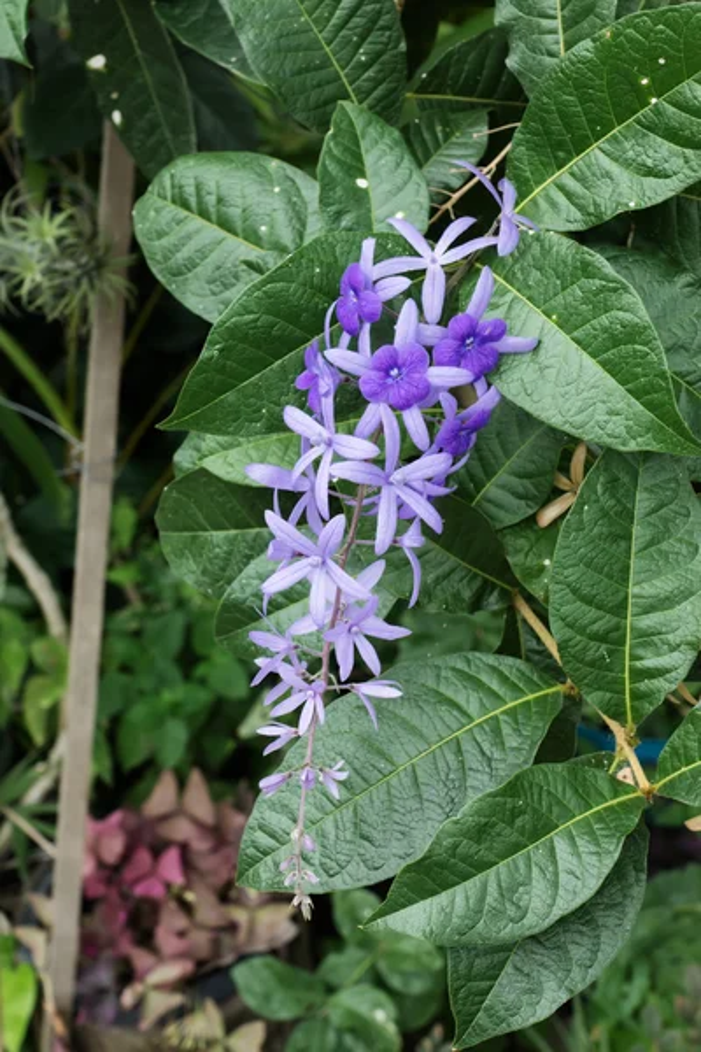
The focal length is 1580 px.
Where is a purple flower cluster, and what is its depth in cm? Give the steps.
Pixel: (379, 476)
Edges: (295, 902), (468, 165)
Size in pixels = sqrt((468 - 295)**2 + (902 - 165)**2) = 757 px
True size ~ 23.5 cm
Depth = focal length * true size / size in pixels = 1580 * 23.5 / 757 = 49.0 cm
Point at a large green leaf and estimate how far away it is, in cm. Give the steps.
Pixel: (403, 767)
Edges: (242, 882), (544, 675)
Size in pixels = sqrt((544 - 242)**2 + (882 - 675)**2) = 366 px
True size ~ 12.3 cm
Depth = focal length * true size / size in pixels = 1580 * 12.3 / 366 = 53.1 cm
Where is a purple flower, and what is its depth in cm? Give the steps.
Pixel: (398, 379)
Edges: (407, 300), (416, 446)
Size in pixels = sqrt((416 - 407)**2 + (446 - 300)**2) = 146 px
True size ~ 4.4 cm
Depth = focal length * true size / size in pixels = 1580 * 4.4 / 146 = 47.6 cm
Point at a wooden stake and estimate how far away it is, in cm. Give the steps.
Pixel: (90, 579)
Edges: (62, 1014), (111, 130)
Size in pixels = sqrt((111 - 62)**2 + (1014 - 130)**2) = 885 px
True size ~ 55.7 cm
Depth = focal length * true size / size in pixels = 1580 * 55.7 / 885 = 99.4 cm
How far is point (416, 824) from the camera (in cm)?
52.7
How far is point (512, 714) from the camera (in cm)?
54.4
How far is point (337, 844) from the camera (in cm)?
52.4
